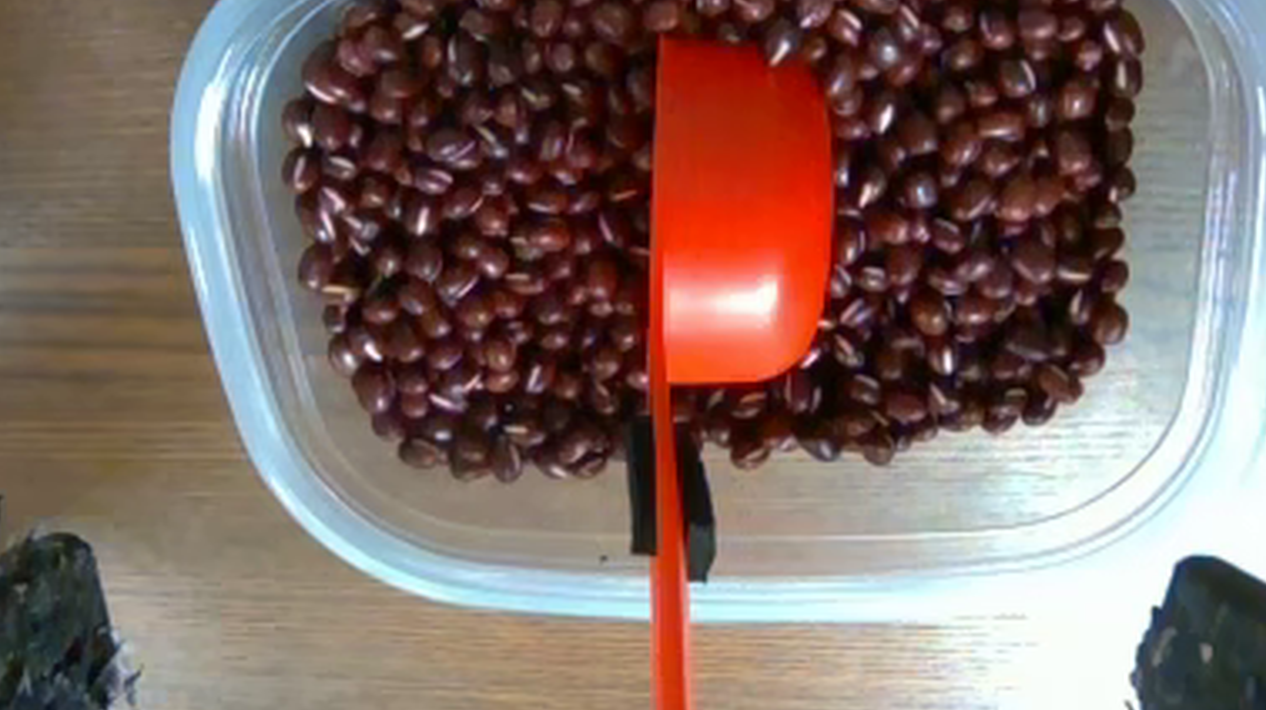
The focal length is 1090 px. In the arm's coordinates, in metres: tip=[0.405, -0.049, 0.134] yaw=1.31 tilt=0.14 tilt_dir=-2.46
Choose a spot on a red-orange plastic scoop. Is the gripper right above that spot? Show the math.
Red-orange plastic scoop: at (741, 195)
Going straight down, the gripper lands at: (697, 265)
Error right in the picture ≈ 0.006 m
Error up in the picture ≈ 0.010 m
Picture right, in the arm's axes = (cos(yaw), sin(yaw)) = (cos(1.31), sin(1.31)) = (0.258, 0.966)
Picture up, in the arm's axes = (-sin(yaw), cos(yaw)) = (-0.966, 0.258)
Move = error right × picture right + error up × picture up = 0.006 × (0.258, 0.966) + 0.010 × (-0.966, 0.258) = (-0.008, 0.008) m
Target = tip + move = (0.405, -0.049) + (-0.008, 0.008) = (0.397, -0.041) m
Distance to move = √((-0.008)² + 0.008²) = 0.011 m
Lined up (within 0.02 m)? 0.011 < 0.02, so yes
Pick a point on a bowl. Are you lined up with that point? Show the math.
Bowl: at (936, 537)
Going straight down, the gripper lands at: (697, 265)
Error right in the picture ≈ 0.041 m
Error up in the picture ≈ -0.048 m
Picture right, in the arm's axes = (cos(yaw), sin(yaw)) = (cos(1.31), sin(1.31)) = (0.258, 0.966)
Picture up, in the arm's axes = (-sin(yaw), cos(yaw)) = (-0.966, 0.258)
Move = error right × picture right + error up × picture up = 0.041 × (0.258, 0.966) + (-0.048) × (-0.966, 0.258) = (0.057, 0.027) m
Target = tip + move = (0.405, -0.049) + (0.057, 0.027) = (0.462, -0.022) m
Distance to move = √(0.057² + 0.027²) = 0.063 m
Lined up (within 0.02 m)? 0.063 ≥ 0.02, so no
